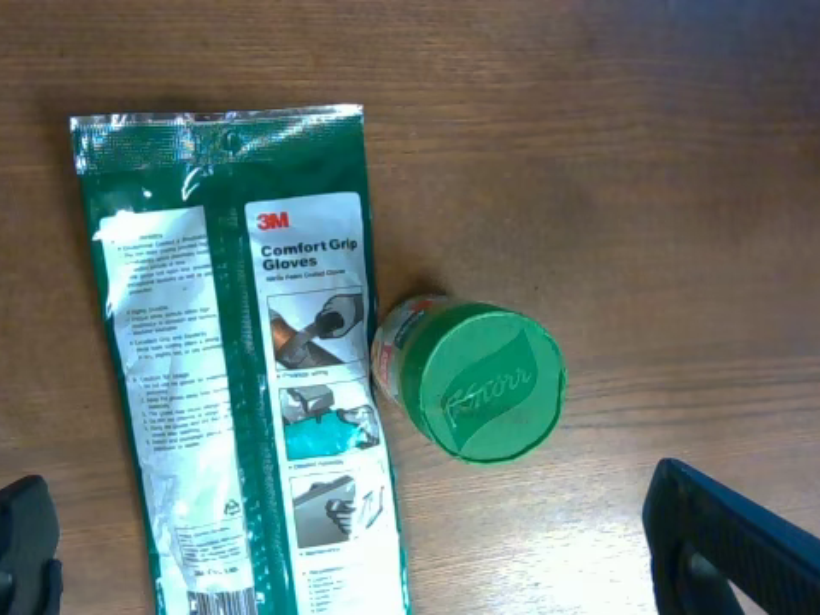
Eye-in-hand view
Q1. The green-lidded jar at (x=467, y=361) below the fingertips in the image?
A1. no

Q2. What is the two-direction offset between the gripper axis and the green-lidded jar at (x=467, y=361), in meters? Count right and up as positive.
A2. 0.053, -0.046

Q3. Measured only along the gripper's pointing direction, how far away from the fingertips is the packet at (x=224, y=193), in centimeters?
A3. 19.9

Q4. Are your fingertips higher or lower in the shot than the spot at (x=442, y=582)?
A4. higher

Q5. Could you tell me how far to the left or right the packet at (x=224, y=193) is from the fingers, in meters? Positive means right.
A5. -0.055

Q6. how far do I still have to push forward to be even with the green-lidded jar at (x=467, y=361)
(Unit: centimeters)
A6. 12.2

